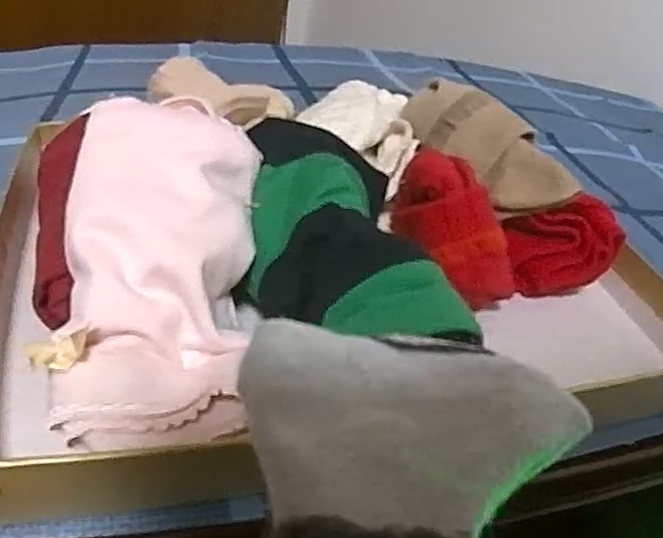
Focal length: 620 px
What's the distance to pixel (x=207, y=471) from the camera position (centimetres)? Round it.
17 centimetres.
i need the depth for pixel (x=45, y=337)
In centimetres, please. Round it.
Its depth is about 22 centimetres.
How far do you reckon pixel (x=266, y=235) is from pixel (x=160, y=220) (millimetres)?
roughly 41 millimetres
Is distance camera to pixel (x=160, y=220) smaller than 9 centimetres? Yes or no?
no
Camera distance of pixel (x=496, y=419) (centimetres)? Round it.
It's about 10 centimetres away.
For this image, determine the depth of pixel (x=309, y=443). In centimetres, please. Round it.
10 centimetres or so.
